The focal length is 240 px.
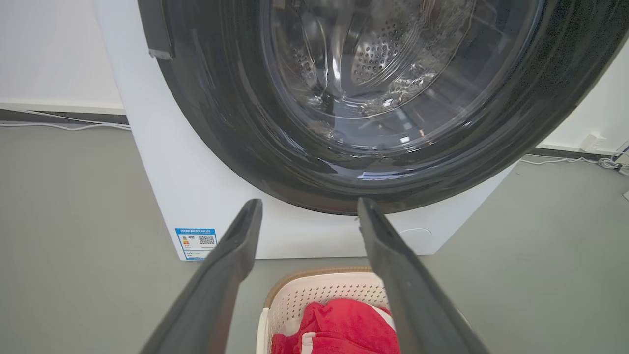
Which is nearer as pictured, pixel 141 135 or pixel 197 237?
pixel 141 135

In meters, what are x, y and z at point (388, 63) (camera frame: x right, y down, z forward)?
(0.094, -0.131, 0.293)

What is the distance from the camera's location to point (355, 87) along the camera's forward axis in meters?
0.31

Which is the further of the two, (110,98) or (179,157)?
(110,98)

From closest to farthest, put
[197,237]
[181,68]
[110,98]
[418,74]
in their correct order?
[181,68] < [418,74] < [197,237] < [110,98]

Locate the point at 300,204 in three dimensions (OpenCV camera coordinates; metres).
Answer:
(-0.018, 0.052, 0.358)

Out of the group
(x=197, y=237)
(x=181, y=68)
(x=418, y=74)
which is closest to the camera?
(x=181, y=68)

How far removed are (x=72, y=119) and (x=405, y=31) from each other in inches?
45.21

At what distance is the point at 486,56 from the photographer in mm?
285

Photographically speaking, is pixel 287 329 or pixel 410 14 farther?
pixel 287 329

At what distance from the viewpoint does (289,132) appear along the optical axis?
30.0cm

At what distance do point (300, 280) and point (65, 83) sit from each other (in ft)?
3.55

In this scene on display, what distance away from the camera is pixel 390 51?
0.28 metres

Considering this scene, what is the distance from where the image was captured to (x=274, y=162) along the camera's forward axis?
0.31 meters

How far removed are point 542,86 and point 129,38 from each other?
0.45 metres

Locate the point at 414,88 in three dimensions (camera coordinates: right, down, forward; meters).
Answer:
(0.136, -0.108, 0.314)

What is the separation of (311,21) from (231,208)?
28.5 centimetres

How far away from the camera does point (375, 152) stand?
0.33 metres

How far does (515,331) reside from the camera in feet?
1.33

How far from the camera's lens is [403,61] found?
0.29 metres

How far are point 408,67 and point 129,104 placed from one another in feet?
1.08

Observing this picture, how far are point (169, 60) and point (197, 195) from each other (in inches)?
7.96

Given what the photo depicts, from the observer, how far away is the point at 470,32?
0.912 ft
